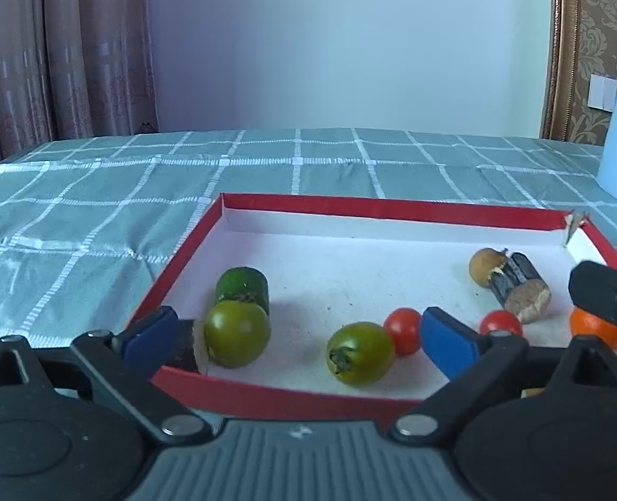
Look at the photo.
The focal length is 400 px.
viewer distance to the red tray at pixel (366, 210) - 31.9 centimeters
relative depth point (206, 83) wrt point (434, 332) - 103.2 centimeters
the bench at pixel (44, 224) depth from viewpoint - 34.2 centimeters
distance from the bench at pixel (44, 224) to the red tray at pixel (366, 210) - 31.6 centimeters
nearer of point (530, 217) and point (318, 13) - point (530, 217)
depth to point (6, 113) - 66.1 centimeters
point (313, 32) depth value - 100.8 centimeters
